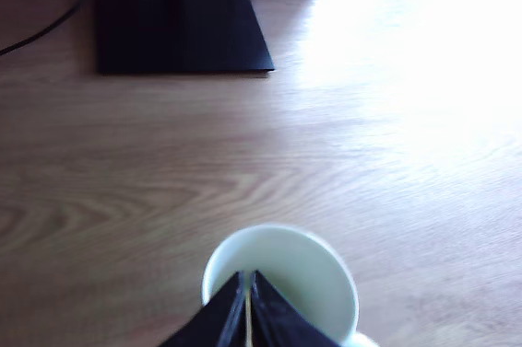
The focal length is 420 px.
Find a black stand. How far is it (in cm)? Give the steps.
Pixel: (172, 22)
Edge pixels: (95, 21), (255, 19)
Size in pixels = sqrt((255 - 95)^2 + (21 - 19)^2) = 160 px
Actual size ≈ 17.0 cm
Depth = focal length * actual size / size in pixels = 420 * 17.0 / 160 = 44.6 cm
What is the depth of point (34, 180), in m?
0.31
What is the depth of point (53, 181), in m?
0.32
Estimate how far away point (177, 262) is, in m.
0.29
